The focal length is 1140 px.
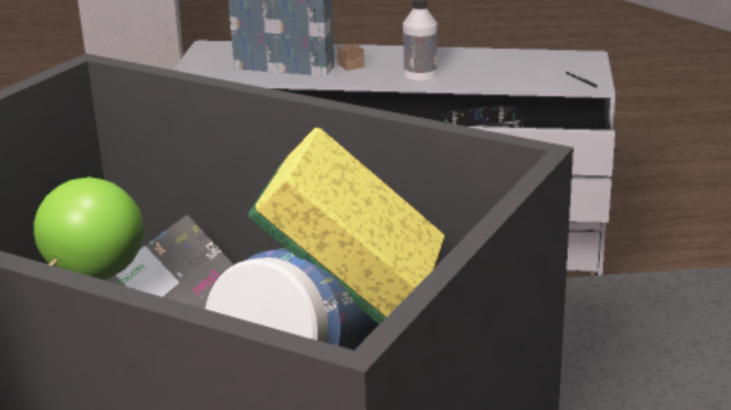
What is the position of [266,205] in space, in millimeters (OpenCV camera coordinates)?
(-53, 0, 629)

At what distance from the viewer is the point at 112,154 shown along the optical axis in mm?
874

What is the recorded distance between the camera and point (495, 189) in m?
0.72

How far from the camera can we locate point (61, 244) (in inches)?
28.70

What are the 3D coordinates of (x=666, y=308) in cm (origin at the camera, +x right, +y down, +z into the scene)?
(24.8, 8.6, 92.8)

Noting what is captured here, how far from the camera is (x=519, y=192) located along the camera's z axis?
63.7 centimetres

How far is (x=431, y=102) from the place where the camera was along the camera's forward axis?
2302mm

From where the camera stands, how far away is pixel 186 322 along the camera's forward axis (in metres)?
0.53

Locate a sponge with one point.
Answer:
(348, 224)

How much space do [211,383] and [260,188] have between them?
0.29 metres

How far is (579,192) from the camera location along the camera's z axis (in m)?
2.08

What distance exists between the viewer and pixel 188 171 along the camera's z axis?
0.84m
